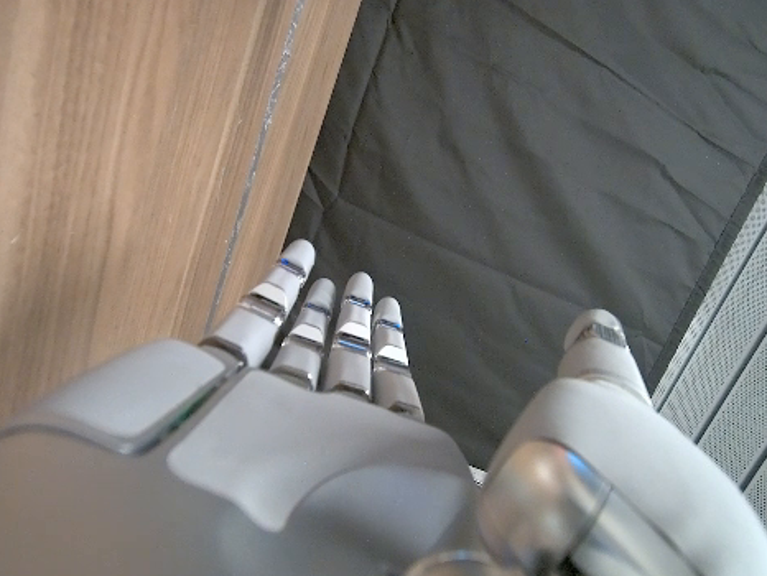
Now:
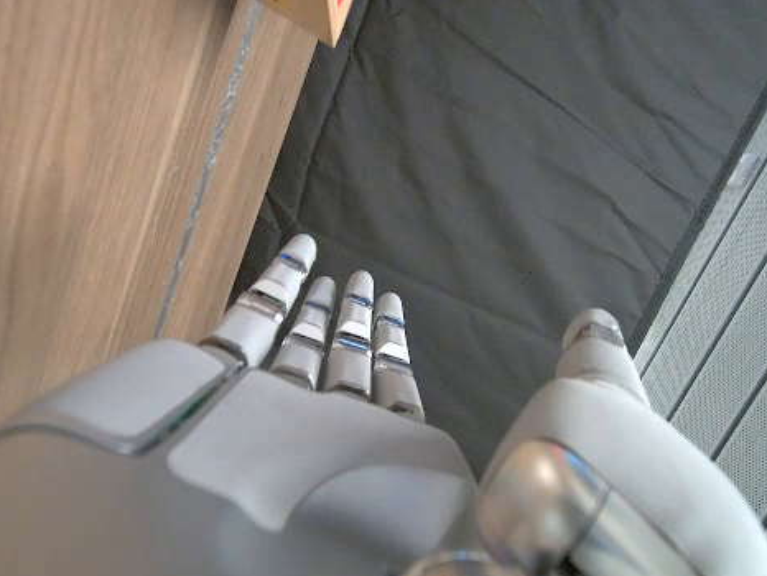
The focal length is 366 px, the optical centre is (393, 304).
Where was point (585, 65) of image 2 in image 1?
[630, 22]
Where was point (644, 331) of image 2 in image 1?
[697, 303]
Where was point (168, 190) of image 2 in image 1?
[233, 143]
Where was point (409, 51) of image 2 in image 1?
[447, 19]
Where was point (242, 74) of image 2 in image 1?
[296, 34]
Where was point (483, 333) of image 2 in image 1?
[525, 306]
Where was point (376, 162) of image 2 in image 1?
[415, 134]
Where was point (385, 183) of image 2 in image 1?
[425, 155]
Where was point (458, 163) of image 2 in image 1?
[498, 132]
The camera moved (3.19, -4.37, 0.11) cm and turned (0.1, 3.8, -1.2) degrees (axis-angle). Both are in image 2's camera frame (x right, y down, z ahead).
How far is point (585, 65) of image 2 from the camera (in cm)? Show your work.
In image 1: (630, 22)
Lens distortion: small, but non-square pixels can throw off triangulation
Depth ~ 66.4 cm
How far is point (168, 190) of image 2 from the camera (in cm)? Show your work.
In image 1: (233, 143)
Lens distortion: small, but non-square pixels can throw off triangulation
Depth ~ 30.9 cm
